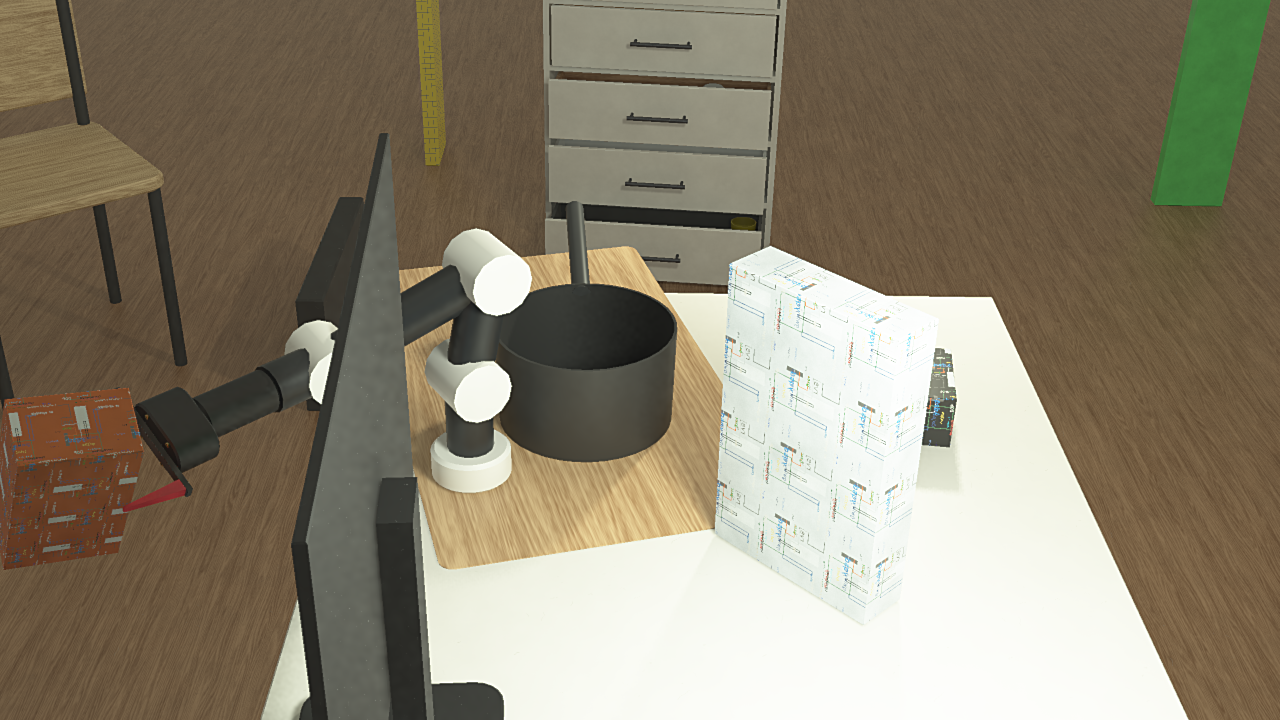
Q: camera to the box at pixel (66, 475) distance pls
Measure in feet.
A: 4.0 ft
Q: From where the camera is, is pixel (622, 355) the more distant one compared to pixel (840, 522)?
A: yes
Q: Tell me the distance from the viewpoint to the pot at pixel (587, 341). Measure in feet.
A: 5.6 ft
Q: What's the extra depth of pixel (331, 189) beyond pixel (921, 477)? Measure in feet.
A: 8.6 ft
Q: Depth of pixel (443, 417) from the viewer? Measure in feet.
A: 5.4 ft
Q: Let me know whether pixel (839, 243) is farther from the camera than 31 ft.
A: no
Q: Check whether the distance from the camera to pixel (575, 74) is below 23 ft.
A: yes
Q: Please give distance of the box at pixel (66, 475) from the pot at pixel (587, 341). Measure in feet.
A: 2.2 ft
